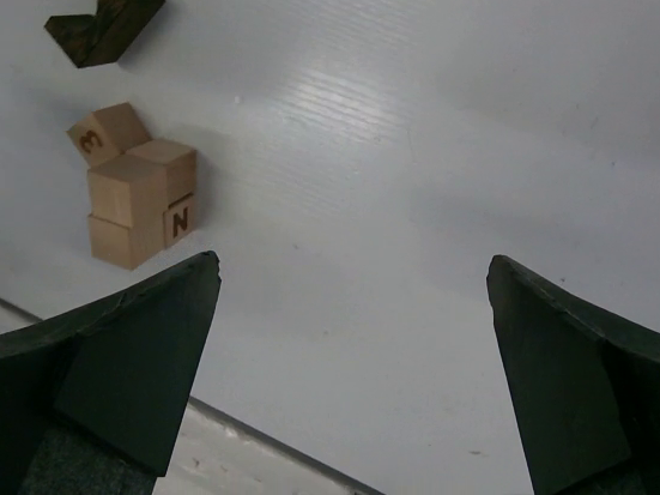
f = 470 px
Question: Rotate this image 180 degrees: would the pale tan block located at 121,246 then appear lower than the dark brown block located at 94,40?
Answer: no

Question: Relative to the dark brown block located at 94,40, is steering to the left a move away from or toward it?
Answer: toward

Question: Should a rope on the plain cube located at 128,186 be pulled rightwards to centre it in the frame?
Answer: yes

